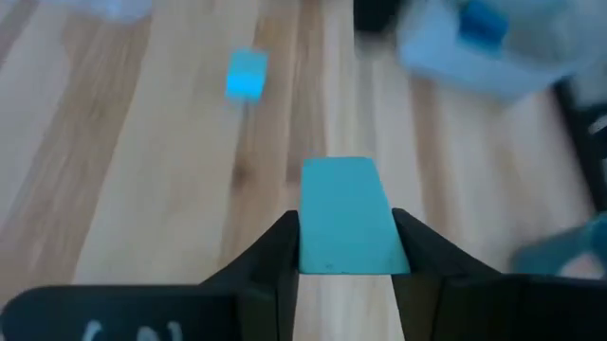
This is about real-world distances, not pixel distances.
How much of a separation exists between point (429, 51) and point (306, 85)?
140mm

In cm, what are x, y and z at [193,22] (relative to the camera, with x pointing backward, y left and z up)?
(-29.0, 10.9, 14.3)

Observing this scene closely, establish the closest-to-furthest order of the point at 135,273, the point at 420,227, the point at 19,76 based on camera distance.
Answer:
the point at 420,227 < the point at 135,273 < the point at 19,76

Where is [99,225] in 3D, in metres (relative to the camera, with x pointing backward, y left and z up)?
(-0.205, 0.140, -0.036)

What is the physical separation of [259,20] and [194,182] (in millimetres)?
187

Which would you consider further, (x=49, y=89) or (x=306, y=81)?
(x=306, y=81)

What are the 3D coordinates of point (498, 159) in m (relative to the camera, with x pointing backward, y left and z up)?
(-0.336, -0.211, 0.014)

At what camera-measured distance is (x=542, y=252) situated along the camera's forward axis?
255mm

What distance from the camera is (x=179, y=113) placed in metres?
0.252

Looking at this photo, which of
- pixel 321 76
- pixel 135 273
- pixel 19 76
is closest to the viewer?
pixel 135 273

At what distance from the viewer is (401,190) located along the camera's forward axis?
0.285 meters

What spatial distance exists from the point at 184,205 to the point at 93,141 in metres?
0.082

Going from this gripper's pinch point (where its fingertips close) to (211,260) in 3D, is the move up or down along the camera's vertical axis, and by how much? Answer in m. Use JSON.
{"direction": "down", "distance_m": 0.044}

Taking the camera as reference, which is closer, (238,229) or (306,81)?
(238,229)

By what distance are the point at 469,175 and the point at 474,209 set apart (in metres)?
0.037

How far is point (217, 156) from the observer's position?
24.7 centimetres

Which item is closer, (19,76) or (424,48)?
(19,76)

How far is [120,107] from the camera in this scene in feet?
0.786

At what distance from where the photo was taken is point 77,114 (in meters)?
0.228

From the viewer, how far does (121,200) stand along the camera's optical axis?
21.5cm

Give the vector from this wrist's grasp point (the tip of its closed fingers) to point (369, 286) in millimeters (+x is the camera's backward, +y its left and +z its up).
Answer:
(-133, -39, -72)

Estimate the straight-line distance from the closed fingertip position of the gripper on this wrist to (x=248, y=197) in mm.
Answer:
144

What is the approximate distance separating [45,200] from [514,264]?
0.382m

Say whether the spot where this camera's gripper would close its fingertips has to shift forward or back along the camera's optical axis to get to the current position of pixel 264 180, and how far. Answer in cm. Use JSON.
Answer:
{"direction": "forward", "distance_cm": 14.1}

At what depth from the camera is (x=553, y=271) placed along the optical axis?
23.9 cm

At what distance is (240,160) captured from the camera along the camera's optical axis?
9.89 inches

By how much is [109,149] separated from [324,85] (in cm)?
19.5
